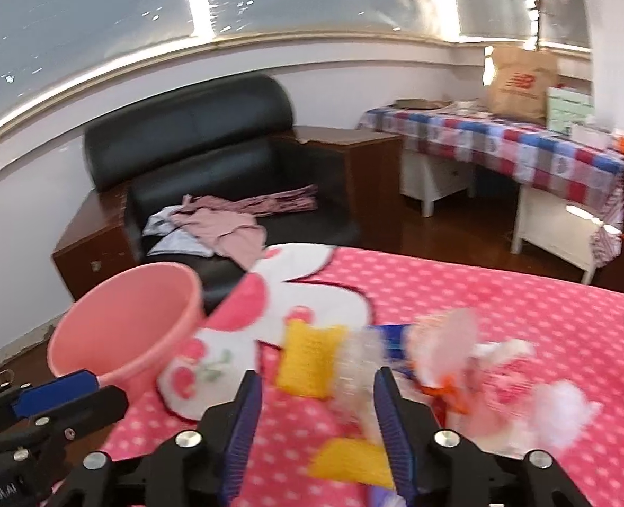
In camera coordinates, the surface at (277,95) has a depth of 46 in.
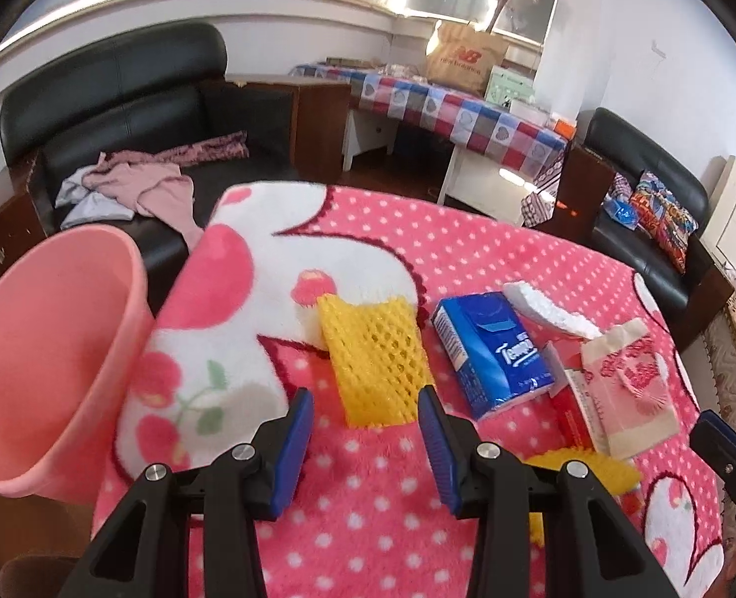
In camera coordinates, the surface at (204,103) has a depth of 28 in.
